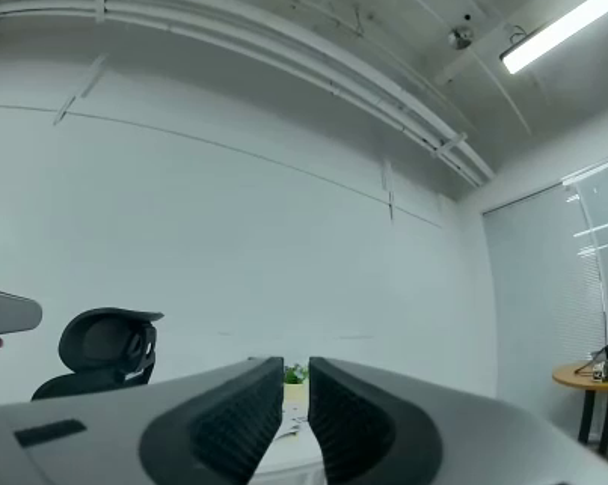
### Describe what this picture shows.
A wide-angle view past two dark gripper fingers shows a room with a large white wall, white pipes near the ceiling, a black chair on the left and a round wooden table on the right.

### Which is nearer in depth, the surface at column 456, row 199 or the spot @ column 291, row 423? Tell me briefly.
The spot @ column 291, row 423 is in front.

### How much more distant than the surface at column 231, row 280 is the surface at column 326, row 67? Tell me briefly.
Depth difference is 0.22 m.

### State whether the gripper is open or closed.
The gripper is slightly open, with a narrow gap between its fingers.

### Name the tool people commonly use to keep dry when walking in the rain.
An umbrella

